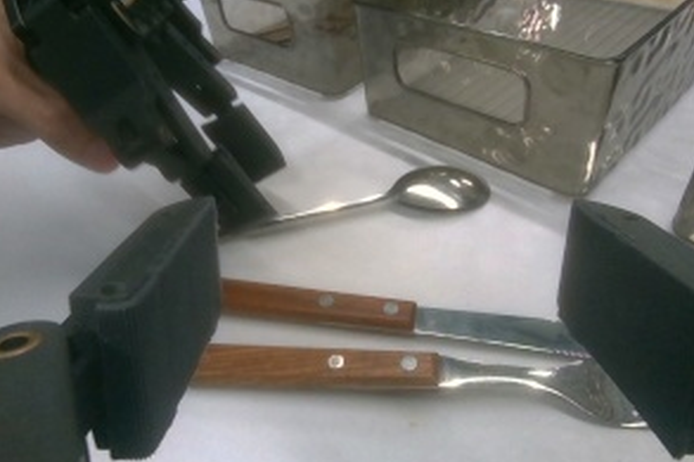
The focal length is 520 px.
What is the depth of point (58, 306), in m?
0.245
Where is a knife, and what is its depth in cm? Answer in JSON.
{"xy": [249, 297], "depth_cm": 22.2}
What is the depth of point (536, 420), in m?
0.178
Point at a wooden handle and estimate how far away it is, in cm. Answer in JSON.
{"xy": [247, 366], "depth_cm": 19.5}
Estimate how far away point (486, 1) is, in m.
0.401
